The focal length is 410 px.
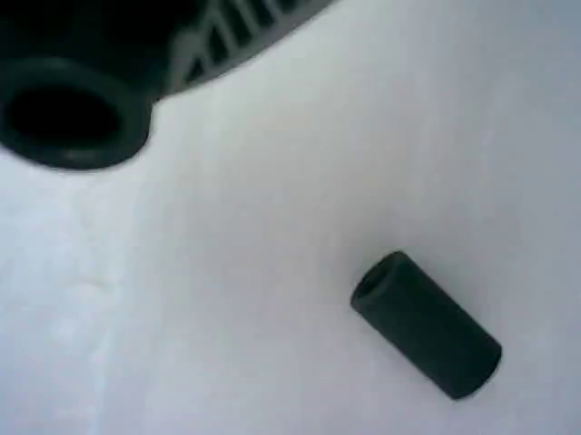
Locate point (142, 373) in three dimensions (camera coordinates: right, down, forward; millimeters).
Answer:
(-76, 87, 222)

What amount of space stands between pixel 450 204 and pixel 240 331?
140 mm

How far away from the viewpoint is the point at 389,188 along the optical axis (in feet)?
0.78

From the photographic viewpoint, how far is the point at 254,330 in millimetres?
226

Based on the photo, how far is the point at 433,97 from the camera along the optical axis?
0.812 feet

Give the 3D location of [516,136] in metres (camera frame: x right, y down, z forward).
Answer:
(0.137, -0.044, 0.246)

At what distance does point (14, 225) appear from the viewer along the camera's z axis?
9.14 inches

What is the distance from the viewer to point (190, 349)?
0.22 meters

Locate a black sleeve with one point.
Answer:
(427, 325)

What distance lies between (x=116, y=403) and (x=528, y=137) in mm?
277

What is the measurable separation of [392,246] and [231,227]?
92mm

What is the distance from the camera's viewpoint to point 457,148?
244mm

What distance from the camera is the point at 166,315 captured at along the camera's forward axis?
0.743ft

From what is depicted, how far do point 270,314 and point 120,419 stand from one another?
95 mm

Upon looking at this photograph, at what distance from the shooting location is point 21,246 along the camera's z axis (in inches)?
9.08
